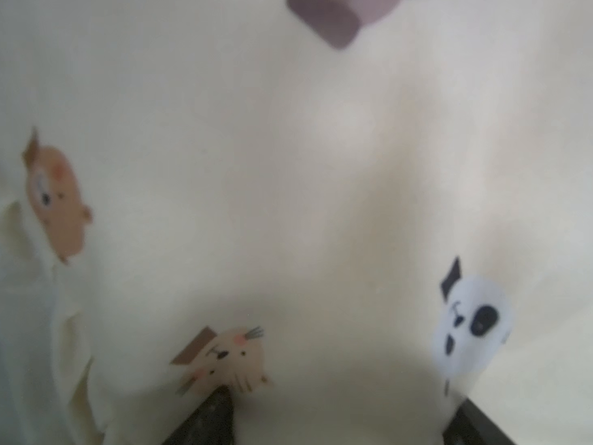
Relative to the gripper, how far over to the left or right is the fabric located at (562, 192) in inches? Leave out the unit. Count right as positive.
+2.5
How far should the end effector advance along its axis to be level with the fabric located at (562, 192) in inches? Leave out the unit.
0.5
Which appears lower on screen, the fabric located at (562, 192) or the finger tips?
the finger tips
